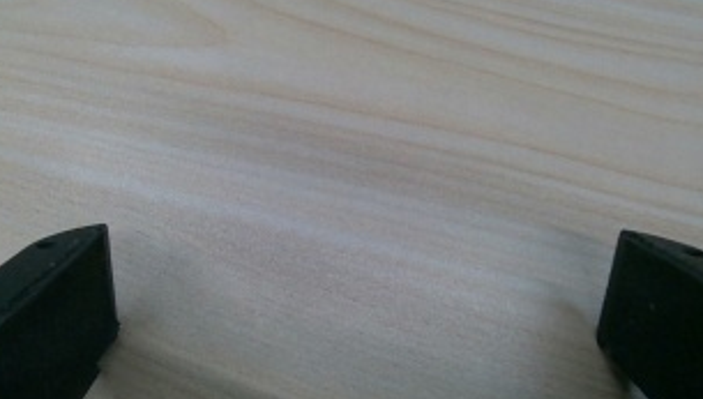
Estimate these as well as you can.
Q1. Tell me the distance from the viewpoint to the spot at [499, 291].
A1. 10.7 cm

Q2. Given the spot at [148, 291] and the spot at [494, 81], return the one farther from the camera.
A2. the spot at [494, 81]

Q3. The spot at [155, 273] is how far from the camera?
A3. 10.2 cm

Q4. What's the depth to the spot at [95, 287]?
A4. 7.4 cm

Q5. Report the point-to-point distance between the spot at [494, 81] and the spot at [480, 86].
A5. 0.4 cm

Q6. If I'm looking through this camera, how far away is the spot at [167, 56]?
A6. 12.7 cm

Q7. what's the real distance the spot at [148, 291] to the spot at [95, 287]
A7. 2.7 cm

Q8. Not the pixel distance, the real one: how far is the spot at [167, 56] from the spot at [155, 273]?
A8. 5.9 cm

